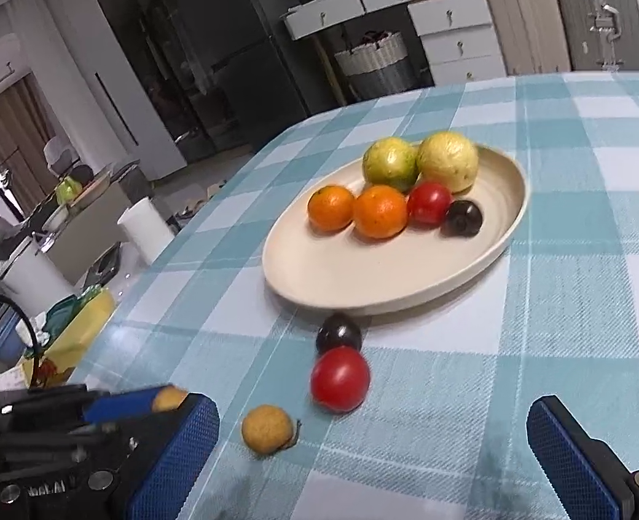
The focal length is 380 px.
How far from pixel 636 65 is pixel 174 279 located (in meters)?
1.783

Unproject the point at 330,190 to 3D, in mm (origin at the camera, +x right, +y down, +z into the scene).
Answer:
(8, -55, 297)

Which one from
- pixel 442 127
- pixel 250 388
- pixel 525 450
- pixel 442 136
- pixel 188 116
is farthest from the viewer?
pixel 188 116

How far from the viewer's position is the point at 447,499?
0.124 m

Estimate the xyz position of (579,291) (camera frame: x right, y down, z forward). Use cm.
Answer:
(13.9, 1.4, 16.8)

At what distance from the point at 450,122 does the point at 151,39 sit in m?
2.672

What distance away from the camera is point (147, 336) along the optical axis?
0.331 metres

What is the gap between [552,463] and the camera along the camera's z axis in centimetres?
7.8

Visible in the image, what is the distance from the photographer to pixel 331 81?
1.963m

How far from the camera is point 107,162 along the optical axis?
9.857 ft

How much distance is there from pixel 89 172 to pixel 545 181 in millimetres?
2164

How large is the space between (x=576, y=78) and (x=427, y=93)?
0.231 m

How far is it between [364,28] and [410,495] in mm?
2344

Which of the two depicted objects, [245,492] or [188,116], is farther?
[188,116]

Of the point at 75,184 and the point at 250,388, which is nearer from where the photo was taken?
the point at 250,388

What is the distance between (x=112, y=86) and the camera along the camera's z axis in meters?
2.620

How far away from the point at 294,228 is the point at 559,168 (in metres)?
0.229

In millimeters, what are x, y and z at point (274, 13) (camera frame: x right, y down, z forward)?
(-294, -1353, 1745)

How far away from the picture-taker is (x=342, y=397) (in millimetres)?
166

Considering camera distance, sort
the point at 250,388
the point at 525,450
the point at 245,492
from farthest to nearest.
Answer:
1. the point at 250,388
2. the point at 245,492
3. the point at 525,450

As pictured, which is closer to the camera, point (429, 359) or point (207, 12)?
point (429, 359)

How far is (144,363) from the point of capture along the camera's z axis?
11.85 inches

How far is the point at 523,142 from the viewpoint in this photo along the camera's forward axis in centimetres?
30.8
